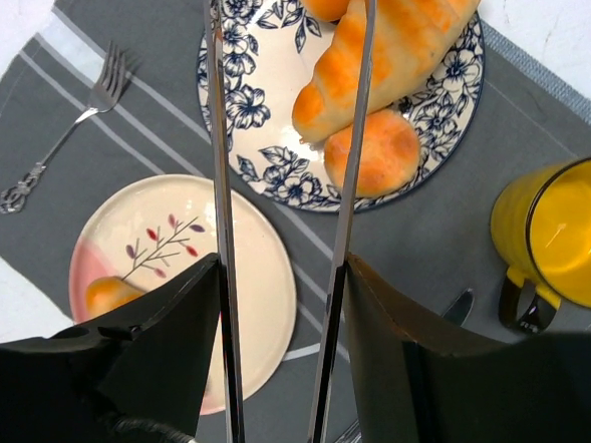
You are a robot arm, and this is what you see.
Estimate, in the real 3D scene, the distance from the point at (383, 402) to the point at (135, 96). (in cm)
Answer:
approximately 34.6 centimeters
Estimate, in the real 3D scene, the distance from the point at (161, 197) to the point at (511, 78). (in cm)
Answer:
approximately 29.8 centimeters
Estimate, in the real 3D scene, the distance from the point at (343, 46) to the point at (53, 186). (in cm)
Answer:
approximately 29.5 centimeters
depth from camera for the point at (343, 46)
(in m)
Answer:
approximately 0.253 meters
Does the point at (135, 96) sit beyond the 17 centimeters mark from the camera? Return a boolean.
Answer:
true
